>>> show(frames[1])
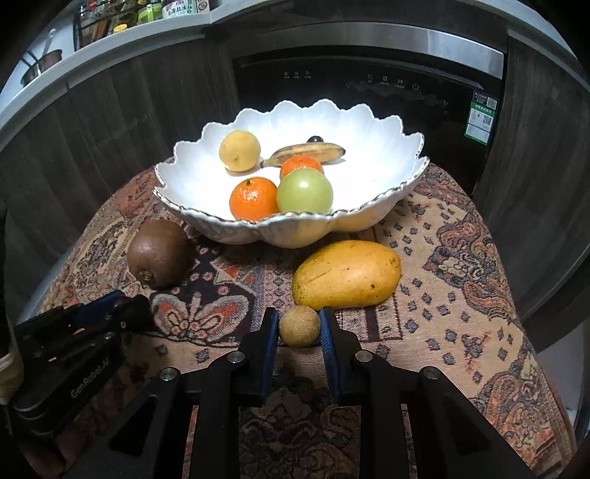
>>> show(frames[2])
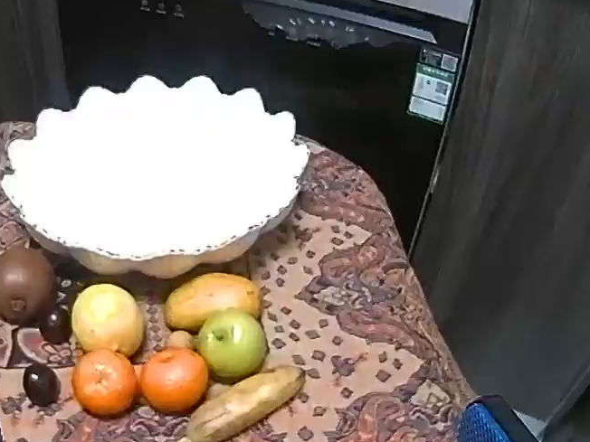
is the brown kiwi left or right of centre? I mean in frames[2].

left

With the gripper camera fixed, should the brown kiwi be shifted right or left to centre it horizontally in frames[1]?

right

